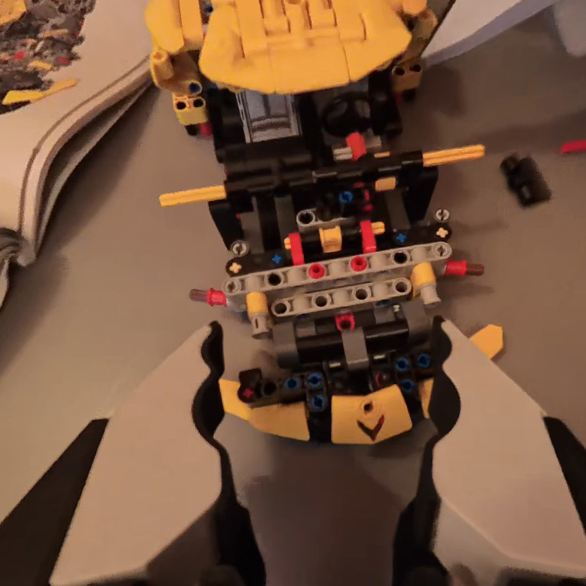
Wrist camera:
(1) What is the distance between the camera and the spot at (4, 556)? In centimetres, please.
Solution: About 6.1 centimetres from the camera.
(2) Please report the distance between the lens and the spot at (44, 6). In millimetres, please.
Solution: Somewhere near 274 millimetres.
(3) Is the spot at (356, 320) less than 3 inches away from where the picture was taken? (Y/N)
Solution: N
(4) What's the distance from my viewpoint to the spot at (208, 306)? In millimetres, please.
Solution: Depth: 184 millimetres.
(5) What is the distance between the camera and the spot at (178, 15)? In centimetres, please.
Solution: About 18.5 centimetres.
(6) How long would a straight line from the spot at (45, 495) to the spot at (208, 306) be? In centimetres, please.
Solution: Somewhere around 11.6 centimetres.
